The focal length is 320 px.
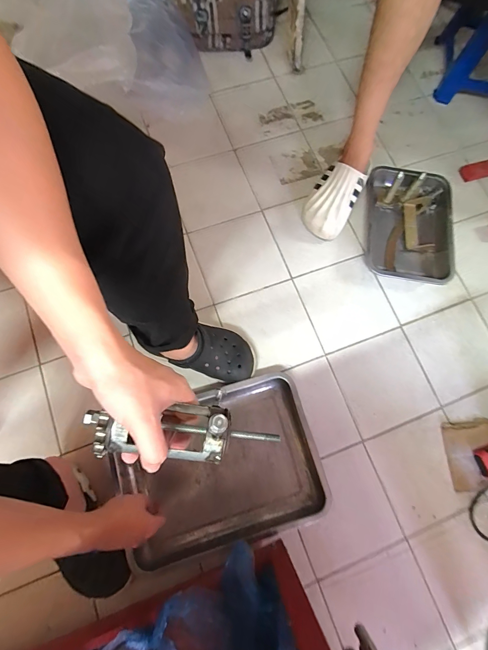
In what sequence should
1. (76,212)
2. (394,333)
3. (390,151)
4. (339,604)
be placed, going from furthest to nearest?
1. (390,151)
2. (394,333)
3. (339,604)
4. (76,212)

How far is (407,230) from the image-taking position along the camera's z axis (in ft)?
2.58

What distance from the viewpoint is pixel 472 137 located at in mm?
891

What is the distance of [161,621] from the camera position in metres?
0.46

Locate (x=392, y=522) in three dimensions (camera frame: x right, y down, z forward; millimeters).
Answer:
(293, 391, 621)

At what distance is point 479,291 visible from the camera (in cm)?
75.6

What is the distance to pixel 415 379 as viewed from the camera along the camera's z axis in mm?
705

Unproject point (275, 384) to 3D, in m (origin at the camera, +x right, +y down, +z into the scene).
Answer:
(0.067, 0.128, 0.686)

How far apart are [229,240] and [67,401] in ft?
1.69

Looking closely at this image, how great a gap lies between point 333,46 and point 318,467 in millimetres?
1143

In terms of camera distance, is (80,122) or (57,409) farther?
(57,409)

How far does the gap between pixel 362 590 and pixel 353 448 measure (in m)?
0.24

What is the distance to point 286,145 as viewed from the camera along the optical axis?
868 millimetres

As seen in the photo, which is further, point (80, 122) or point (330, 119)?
point (330, 119)

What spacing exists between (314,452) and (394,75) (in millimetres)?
736

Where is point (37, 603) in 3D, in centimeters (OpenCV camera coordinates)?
(-38.3, 51.8, 59.1)

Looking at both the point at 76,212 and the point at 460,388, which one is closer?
the point at 76,212

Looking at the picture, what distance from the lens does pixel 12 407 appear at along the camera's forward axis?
2.218ft

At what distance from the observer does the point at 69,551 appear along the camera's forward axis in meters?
0.36

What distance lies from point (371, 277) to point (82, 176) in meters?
0.68

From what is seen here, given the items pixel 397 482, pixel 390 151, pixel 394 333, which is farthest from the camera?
pixel 390 151

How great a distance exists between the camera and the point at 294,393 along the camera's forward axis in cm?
66.6

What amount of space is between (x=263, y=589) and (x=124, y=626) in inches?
8.70
